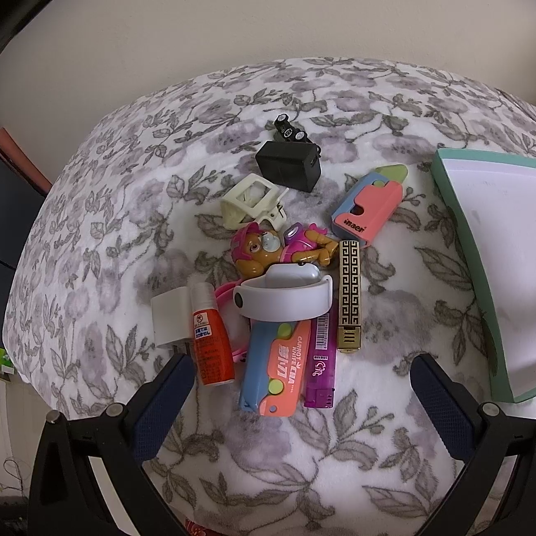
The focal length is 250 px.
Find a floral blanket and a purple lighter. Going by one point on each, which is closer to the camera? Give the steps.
Floral blanket: pixel (129, 223), depth ~ 25.3 cm
Purple lighter: pixel (322, 357), depth ~ 16.6 cm
Depths: 16.6 < 25.3
Closer to the camera: purple lighter
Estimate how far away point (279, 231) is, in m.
0.217
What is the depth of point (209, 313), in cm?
16.6
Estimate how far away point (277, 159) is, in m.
0.200
